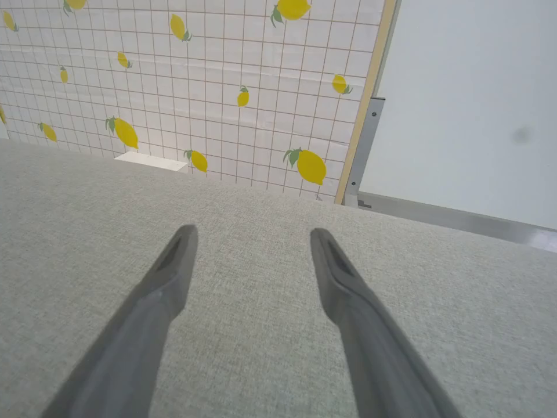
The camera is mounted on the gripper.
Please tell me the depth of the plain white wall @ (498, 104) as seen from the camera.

79.7 centimeters

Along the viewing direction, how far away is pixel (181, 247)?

9.4 centimeters

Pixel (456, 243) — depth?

25.9 centimeters

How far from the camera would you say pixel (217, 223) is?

23.0 centimeters

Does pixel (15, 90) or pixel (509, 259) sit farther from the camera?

Pixel (15, 90)

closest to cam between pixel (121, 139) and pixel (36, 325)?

Pixel (36, 325)

